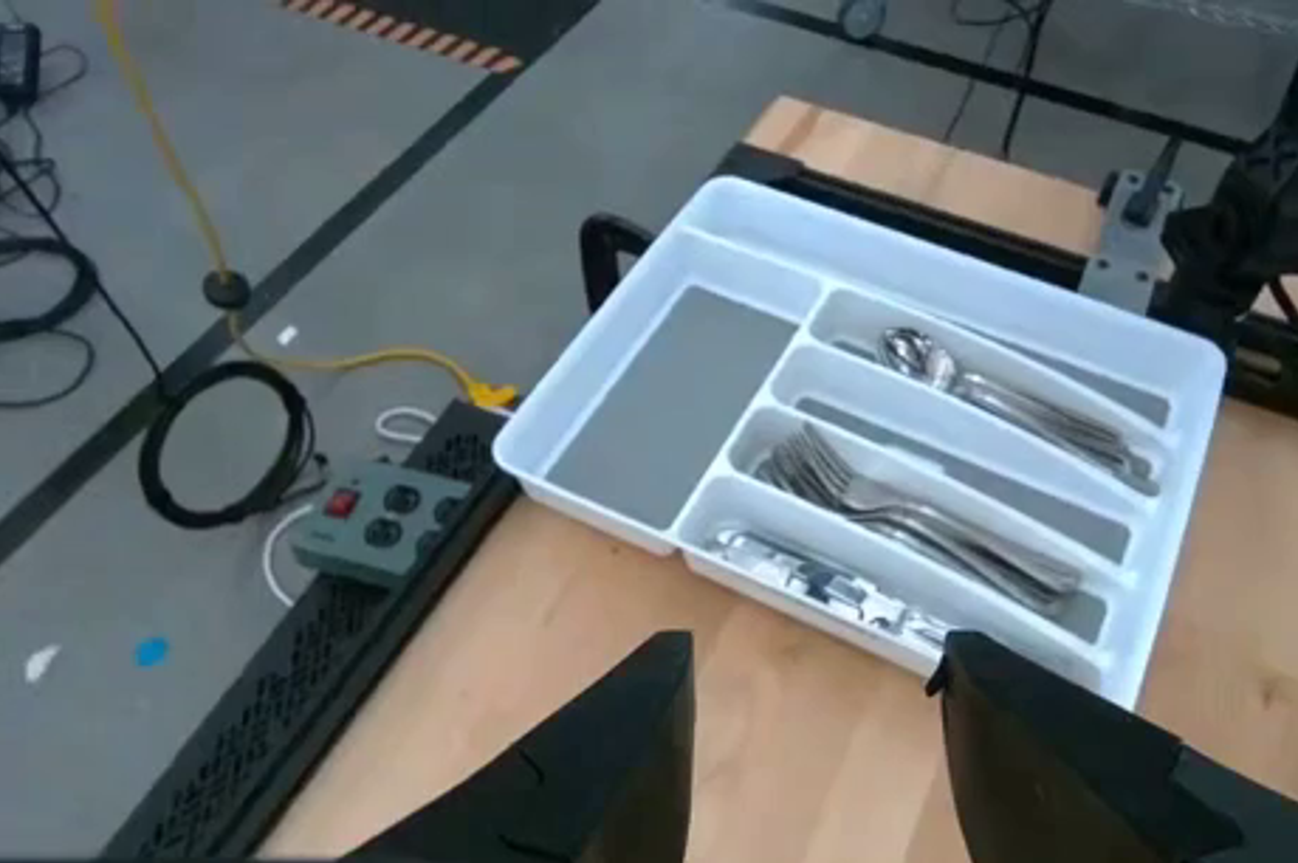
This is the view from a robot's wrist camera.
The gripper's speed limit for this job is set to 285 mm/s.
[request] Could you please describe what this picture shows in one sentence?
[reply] A white divided tray holding forks, spoons and other metal utensils sits on a wooden table in front of two dark gripper fingers, with cables and a power outlet box to the left.
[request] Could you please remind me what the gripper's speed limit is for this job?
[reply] 285 mm/s
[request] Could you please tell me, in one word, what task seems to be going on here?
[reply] Sorting
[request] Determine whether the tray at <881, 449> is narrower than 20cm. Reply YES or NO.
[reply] NO.
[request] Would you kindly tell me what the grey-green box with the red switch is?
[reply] A power outlet box
